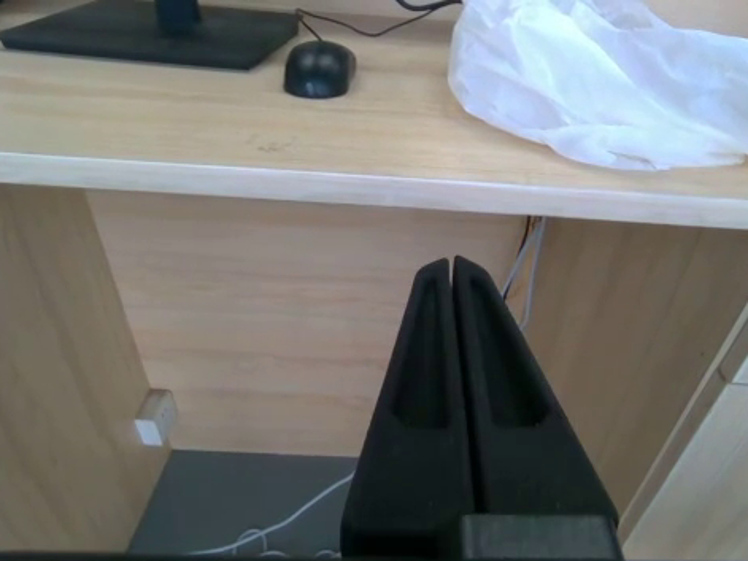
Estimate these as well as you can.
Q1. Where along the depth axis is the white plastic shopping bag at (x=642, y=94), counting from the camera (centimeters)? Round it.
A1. 30 cm from the camera.

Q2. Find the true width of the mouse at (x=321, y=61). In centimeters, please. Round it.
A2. It's about 5 cm across.

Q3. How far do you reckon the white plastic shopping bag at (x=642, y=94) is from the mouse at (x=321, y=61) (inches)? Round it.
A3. My estimate is 9 in.

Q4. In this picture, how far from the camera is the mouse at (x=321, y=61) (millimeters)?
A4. The depth is 391 mm.

